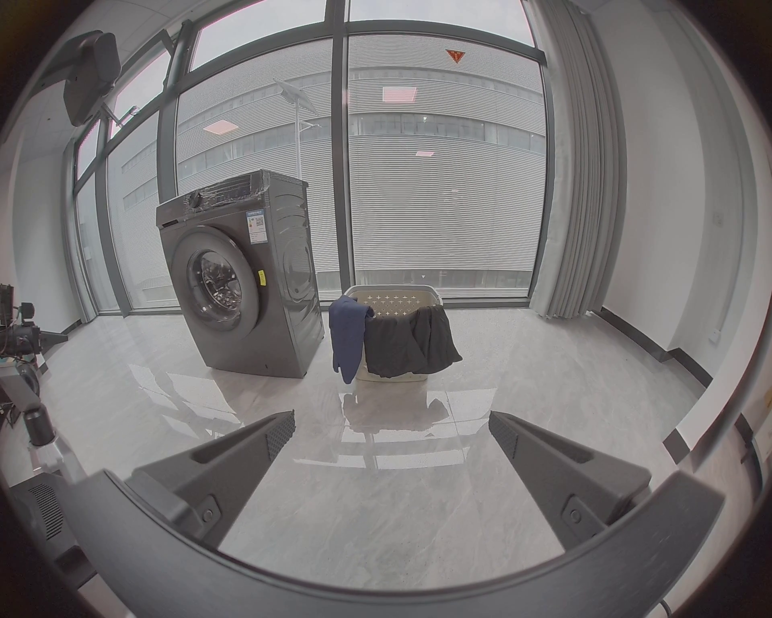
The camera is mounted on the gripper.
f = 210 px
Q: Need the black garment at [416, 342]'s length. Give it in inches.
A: I'd put the black garment at [416, 342] at 12.3 inches.
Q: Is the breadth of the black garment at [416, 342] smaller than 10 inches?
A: Yep
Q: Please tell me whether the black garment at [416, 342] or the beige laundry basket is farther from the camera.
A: The beige laundry basket is further.
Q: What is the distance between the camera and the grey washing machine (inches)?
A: About 23.5 inches from the camera.
